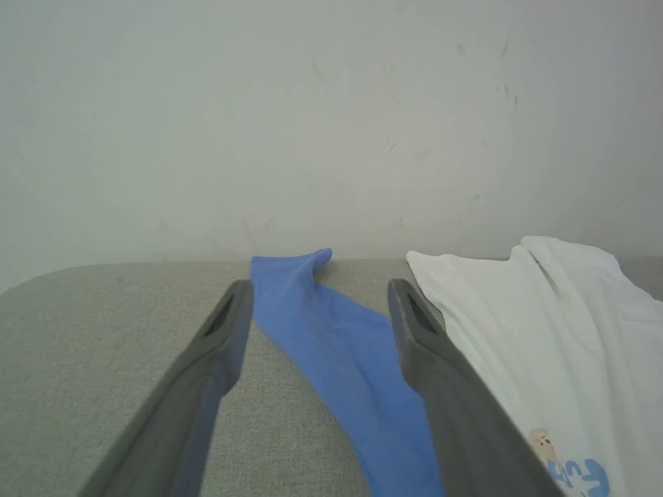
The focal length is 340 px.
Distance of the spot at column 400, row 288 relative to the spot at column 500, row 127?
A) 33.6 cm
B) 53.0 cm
B
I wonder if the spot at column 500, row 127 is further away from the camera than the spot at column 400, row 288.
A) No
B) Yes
B
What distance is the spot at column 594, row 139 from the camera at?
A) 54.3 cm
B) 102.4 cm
A
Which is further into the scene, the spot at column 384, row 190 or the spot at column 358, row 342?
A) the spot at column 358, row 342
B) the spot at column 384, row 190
B
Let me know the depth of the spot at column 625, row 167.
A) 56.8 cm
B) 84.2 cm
A
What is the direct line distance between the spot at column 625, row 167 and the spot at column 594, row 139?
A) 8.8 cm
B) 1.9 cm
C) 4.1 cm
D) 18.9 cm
A
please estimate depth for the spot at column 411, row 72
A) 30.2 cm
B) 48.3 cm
B
